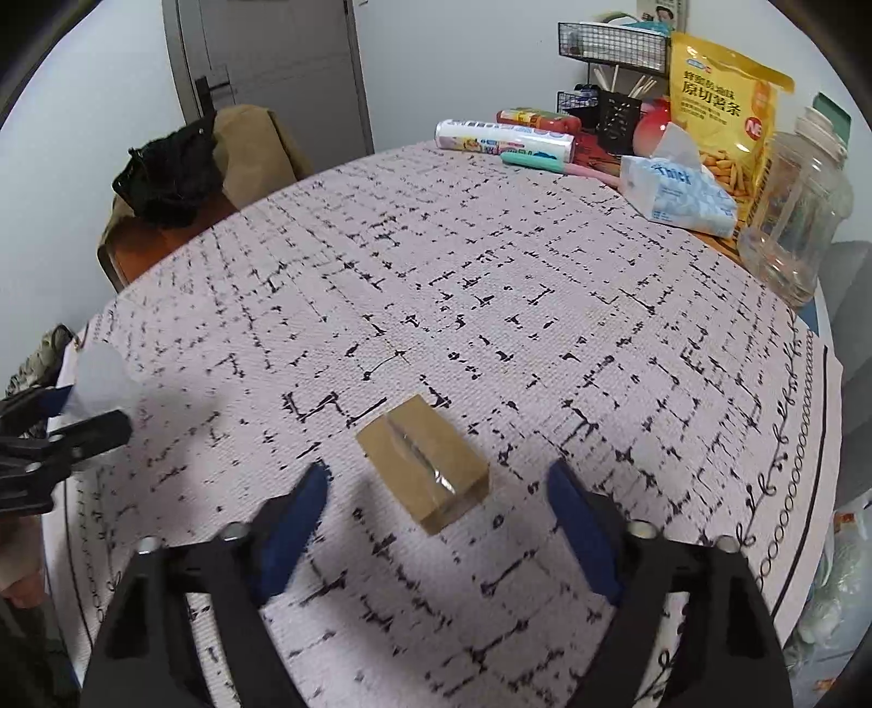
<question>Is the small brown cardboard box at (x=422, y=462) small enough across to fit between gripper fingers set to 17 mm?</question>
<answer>No.</answer>
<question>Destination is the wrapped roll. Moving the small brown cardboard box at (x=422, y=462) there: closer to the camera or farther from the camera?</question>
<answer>Farther.</answer>
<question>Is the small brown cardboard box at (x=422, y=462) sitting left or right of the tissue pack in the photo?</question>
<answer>Left.</answer>
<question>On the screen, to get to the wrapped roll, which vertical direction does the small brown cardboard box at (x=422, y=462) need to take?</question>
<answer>Up.</answer>
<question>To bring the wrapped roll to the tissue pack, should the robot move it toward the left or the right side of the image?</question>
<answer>Right.</answer>
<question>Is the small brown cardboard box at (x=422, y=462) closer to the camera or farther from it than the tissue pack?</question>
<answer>Closer.</answer>
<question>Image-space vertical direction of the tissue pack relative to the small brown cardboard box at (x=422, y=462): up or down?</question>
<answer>Up.</answer>
